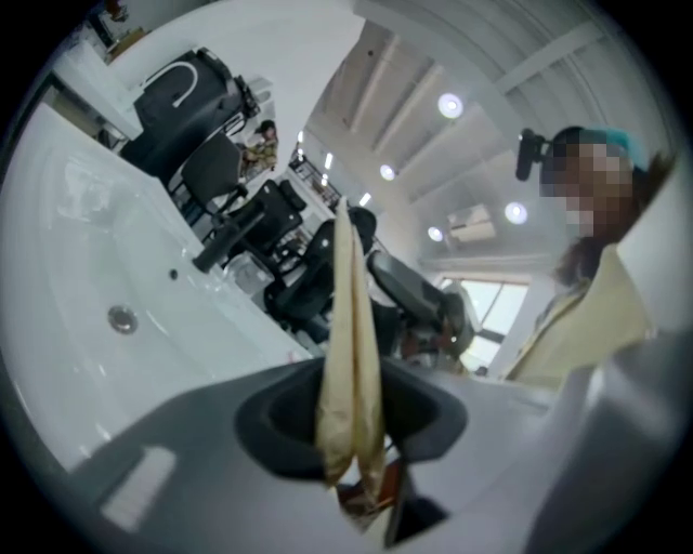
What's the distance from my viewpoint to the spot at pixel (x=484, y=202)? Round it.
378 centimetres

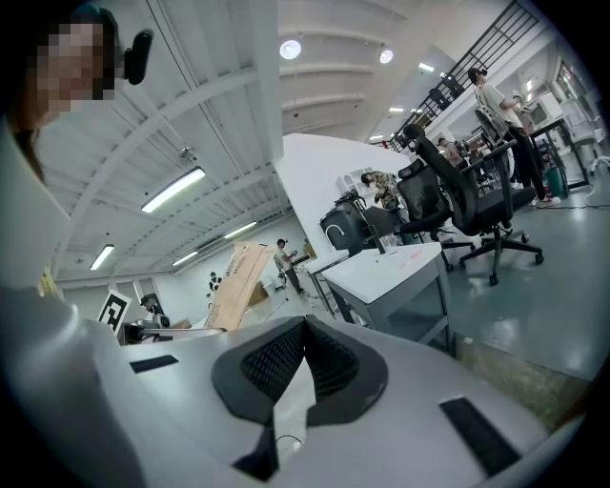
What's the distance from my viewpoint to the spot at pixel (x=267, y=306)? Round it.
393 centimetres

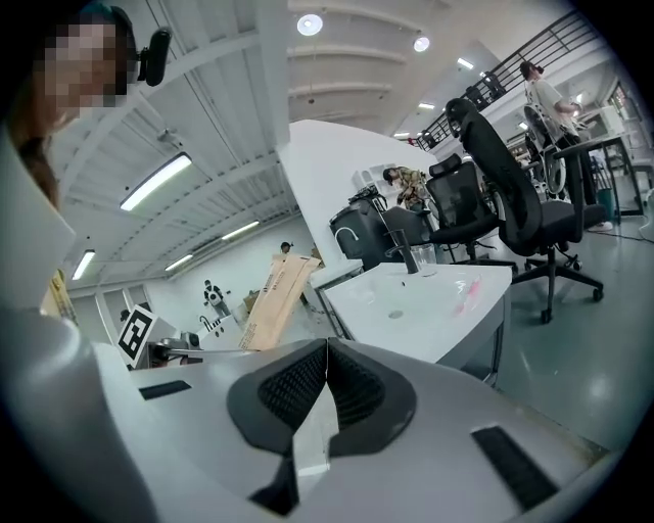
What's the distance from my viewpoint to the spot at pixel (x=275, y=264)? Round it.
22 centimetres

